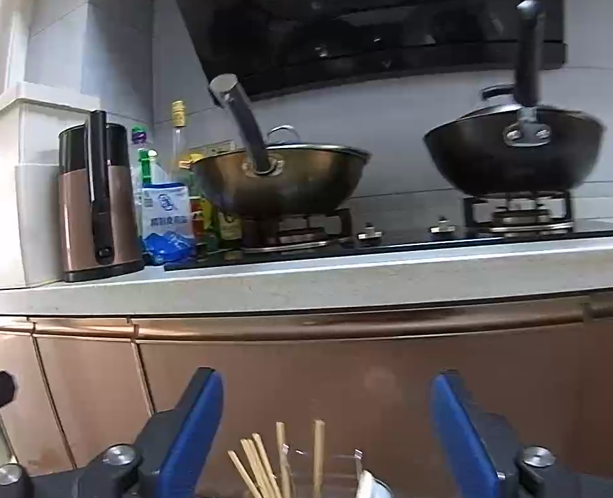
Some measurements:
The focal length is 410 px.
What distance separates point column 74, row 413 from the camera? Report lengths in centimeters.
approximately 58.9 centimeters
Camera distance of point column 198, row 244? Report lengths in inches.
approximately 33.6 inches
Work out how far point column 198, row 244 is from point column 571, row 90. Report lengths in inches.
approximately 38.6 inches
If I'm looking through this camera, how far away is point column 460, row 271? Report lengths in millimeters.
approximately 389 millimeters
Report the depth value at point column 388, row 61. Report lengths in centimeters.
approximately 88.3 centimeters
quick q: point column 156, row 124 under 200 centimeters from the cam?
yes
